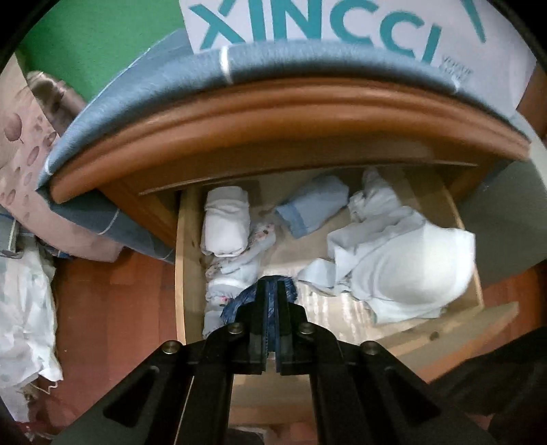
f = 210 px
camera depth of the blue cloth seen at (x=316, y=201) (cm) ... 26
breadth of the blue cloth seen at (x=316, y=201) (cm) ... 5
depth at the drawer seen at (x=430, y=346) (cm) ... 15
